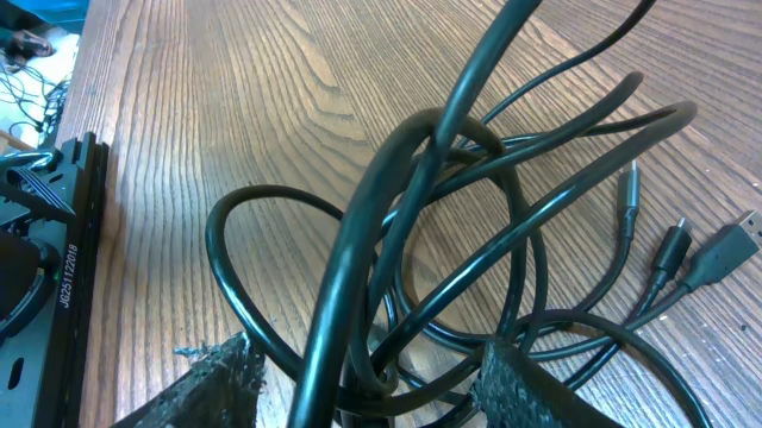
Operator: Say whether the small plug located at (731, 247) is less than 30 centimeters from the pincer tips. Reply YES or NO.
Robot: YES
